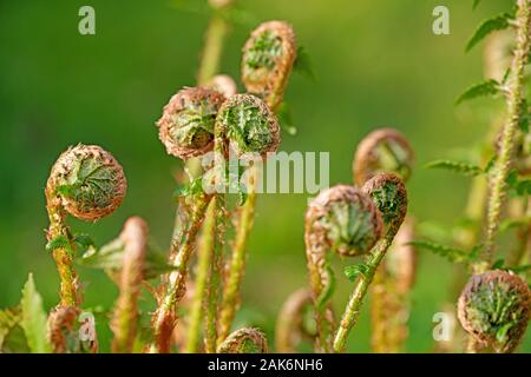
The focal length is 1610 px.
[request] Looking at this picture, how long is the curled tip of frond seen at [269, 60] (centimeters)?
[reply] 3.6 cm
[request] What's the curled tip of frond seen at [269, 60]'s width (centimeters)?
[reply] 2.3 cm
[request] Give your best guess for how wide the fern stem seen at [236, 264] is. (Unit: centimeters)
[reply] 0.6 cm
